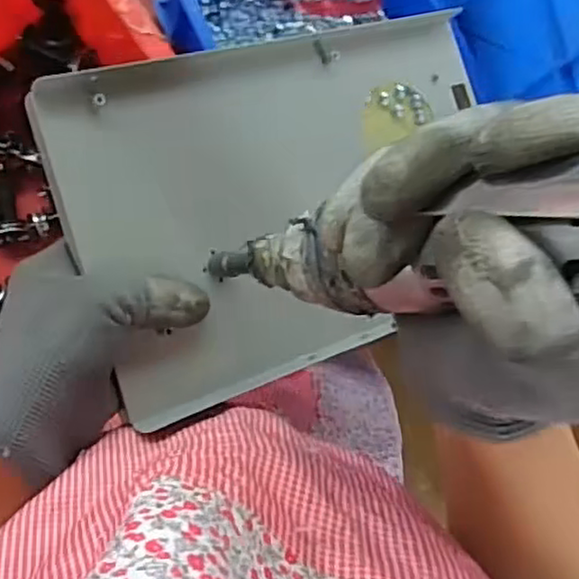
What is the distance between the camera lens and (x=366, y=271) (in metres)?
0.207

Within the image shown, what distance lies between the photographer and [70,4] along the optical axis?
496mm

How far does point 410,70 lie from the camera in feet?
1.373

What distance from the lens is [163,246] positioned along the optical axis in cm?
32.3

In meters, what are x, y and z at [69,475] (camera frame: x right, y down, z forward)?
(-0.094, 0.078, 0.273)

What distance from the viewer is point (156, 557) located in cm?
15.6

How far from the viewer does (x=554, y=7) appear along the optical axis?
1.652 feet

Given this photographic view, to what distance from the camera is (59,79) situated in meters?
0.296

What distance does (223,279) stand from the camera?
344 mm

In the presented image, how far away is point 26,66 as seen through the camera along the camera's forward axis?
21.09 inches
